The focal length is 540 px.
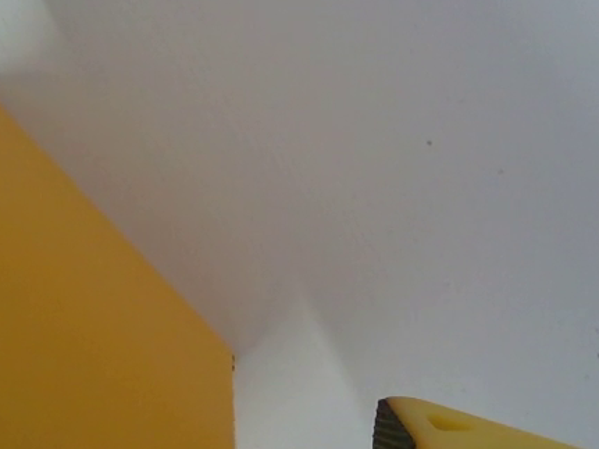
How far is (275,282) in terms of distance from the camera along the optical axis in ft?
0.654

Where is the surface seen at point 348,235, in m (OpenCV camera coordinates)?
(0.017, 0.004, 0.199)

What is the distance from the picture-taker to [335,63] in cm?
19.8

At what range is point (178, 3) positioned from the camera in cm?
19.7

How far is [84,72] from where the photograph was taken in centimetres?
19.6

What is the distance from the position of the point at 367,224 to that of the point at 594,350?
9.1cm

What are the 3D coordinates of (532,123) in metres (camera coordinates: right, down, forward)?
(0.082, -0.036, 0.199)

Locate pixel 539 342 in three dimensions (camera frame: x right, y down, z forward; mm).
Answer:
(85, 42, 201)

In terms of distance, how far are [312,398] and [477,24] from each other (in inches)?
5.78

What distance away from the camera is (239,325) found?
19.9 centimetres

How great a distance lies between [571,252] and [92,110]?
181mm

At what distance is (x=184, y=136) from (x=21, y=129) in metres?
0.061

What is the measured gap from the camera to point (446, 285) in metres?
0.200

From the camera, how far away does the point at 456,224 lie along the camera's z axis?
0.200m

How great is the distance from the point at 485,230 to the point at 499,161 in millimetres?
25

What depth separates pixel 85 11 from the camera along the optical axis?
0.196 metres

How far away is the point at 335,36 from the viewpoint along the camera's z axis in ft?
0.649

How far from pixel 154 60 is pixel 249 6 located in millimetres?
40
